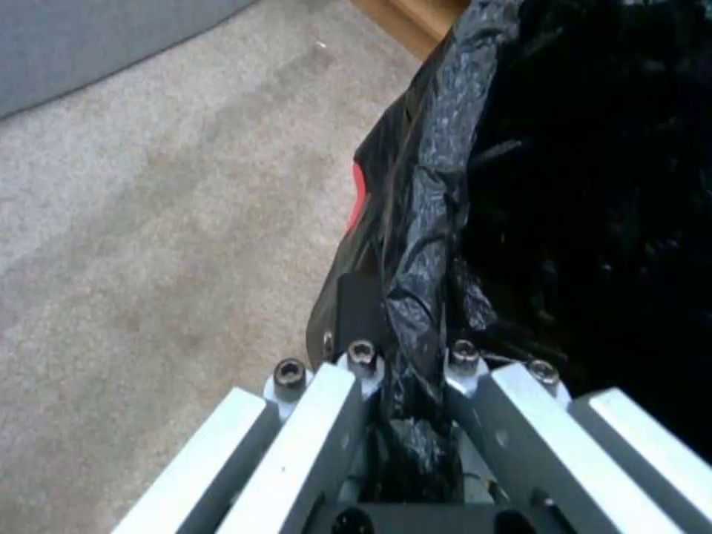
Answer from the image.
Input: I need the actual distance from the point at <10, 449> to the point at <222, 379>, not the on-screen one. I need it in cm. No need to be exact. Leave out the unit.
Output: 17
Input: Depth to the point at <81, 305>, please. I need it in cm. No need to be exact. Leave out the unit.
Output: 36
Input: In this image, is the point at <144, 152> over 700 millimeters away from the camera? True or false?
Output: false
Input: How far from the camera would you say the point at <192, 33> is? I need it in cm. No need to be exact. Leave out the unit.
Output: 59
